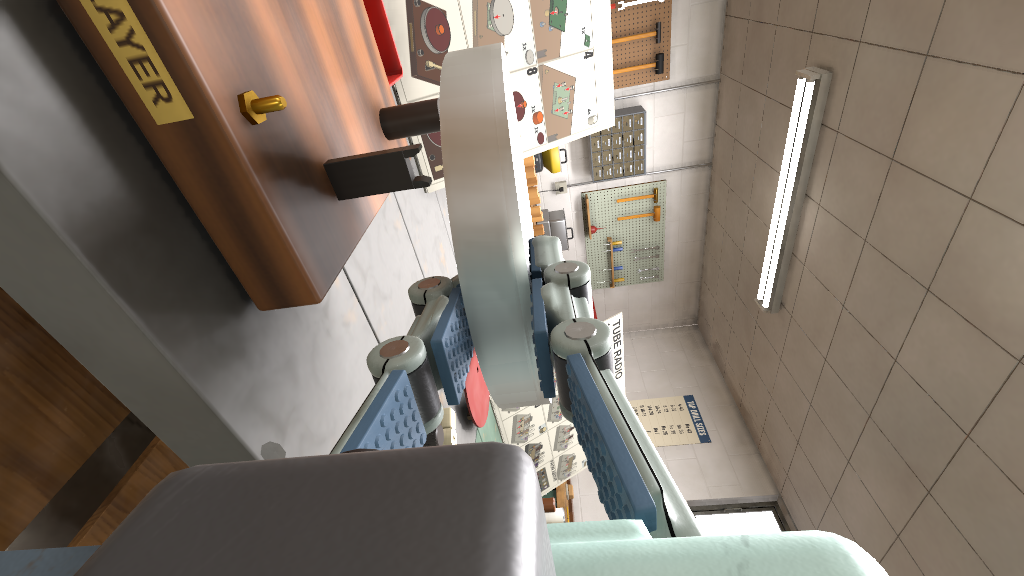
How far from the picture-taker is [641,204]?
327.8 centimetres

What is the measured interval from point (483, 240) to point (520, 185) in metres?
0.049

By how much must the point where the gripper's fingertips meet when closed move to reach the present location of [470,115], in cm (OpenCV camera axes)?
(-1.4, -5.8, -2.5)

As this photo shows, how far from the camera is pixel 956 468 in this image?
136.5cm

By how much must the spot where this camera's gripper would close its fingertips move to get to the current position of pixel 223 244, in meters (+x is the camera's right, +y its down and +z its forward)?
(-0.133, -0.020, 0.030)

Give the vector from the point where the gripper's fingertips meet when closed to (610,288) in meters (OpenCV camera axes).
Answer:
(0.850, 0.005, 3.588)

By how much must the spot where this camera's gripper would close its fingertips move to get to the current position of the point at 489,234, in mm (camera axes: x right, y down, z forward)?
(-7, -17, -31)

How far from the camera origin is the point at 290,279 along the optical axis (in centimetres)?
21.3

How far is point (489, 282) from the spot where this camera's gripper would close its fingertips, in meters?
0.028

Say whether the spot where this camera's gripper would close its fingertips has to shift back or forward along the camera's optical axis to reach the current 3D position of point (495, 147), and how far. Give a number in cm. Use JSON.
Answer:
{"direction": "back", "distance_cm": 3.0}

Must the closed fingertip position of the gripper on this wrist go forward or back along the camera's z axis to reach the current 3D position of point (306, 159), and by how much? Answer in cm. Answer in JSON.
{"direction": "forward", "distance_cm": 5.2}

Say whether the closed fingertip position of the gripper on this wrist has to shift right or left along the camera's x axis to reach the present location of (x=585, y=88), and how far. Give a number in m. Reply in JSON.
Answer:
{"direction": "right", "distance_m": 0.101}

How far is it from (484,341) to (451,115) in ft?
0.258

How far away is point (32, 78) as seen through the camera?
14.3cm

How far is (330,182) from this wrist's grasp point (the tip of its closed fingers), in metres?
0.139

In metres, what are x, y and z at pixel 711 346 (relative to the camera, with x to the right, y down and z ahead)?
(1.664, 0.488, 3.636)

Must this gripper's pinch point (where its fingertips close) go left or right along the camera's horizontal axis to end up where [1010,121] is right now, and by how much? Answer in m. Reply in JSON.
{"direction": "right", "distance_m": 1.231}

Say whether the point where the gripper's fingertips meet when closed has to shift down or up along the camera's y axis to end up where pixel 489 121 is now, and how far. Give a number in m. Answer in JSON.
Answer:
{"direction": "up", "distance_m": 0.055}

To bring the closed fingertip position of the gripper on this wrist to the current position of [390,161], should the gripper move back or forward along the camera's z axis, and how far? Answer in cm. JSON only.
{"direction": "forward", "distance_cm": 6.5}

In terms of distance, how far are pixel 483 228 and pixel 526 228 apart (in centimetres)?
4.6
